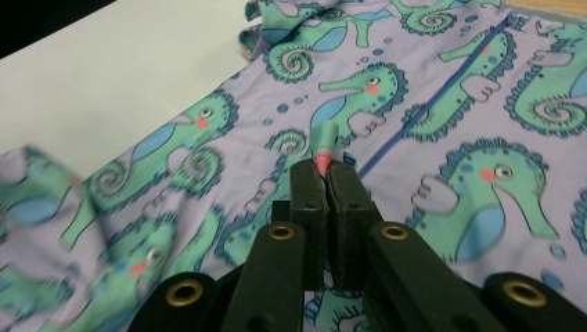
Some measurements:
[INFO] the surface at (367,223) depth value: 0.079 m
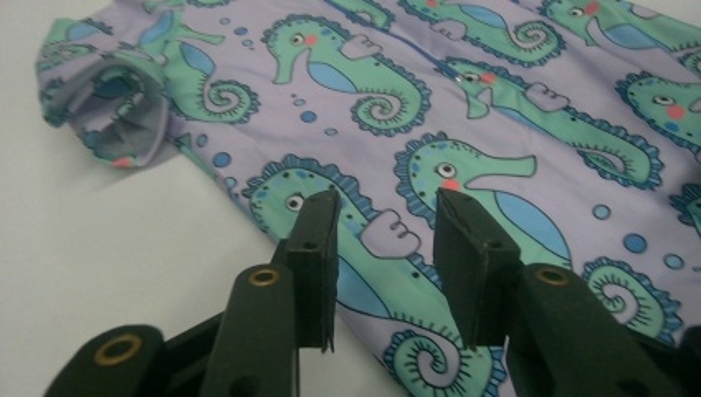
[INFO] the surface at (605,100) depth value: 0.186 m
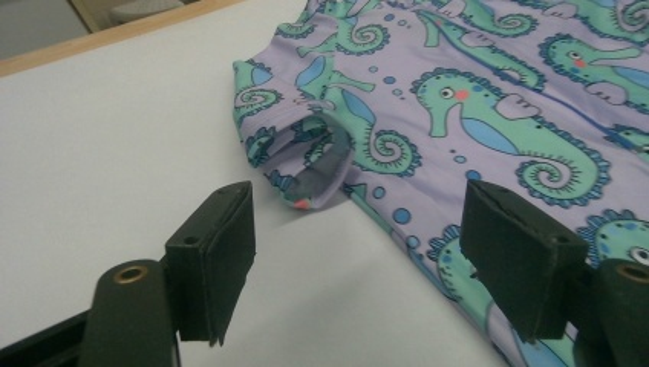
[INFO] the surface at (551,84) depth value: 0.211 m
